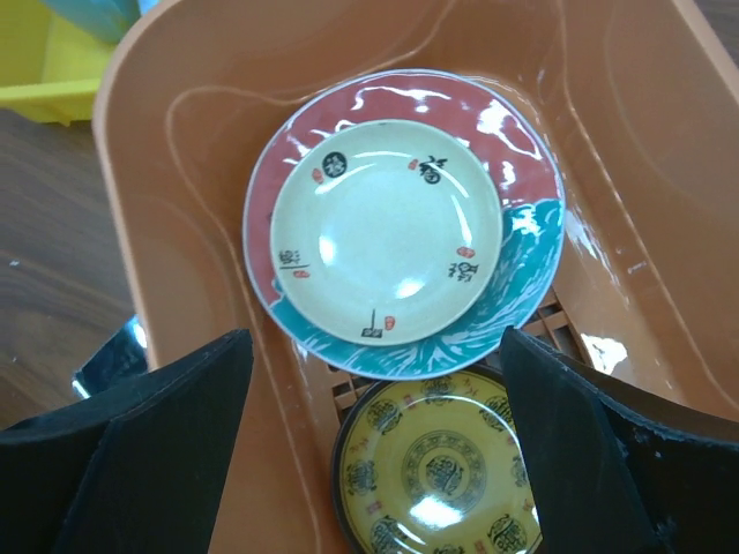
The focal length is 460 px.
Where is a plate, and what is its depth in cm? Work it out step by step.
Location: (388, 219)
Opposite edges: (271, 233), (501, 233)
Apparent size = 501 - 271 = 230 px
True size ~ 15.2 cm
Distance = focal length * true size / apparent size = 460 * 15.2 / 230 = 30.4 cm
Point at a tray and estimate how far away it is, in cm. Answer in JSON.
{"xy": [625, 85], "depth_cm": 23.9}
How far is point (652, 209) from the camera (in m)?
0.255
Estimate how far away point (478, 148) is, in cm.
30.6
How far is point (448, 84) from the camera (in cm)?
31.2
